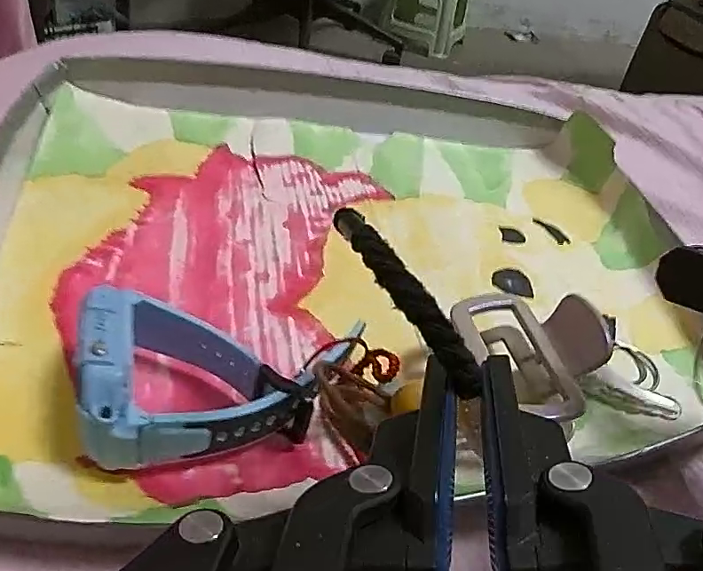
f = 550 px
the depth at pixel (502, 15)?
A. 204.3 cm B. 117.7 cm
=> A. 204.3 cm
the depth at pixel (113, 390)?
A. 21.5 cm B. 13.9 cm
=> B. 13.9 cm
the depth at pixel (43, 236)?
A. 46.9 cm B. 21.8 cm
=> B. 21.8 cm
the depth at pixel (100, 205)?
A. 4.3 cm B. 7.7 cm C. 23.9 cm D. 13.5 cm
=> C. 23.9 cm
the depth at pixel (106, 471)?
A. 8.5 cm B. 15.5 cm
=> B. 15.5 cm
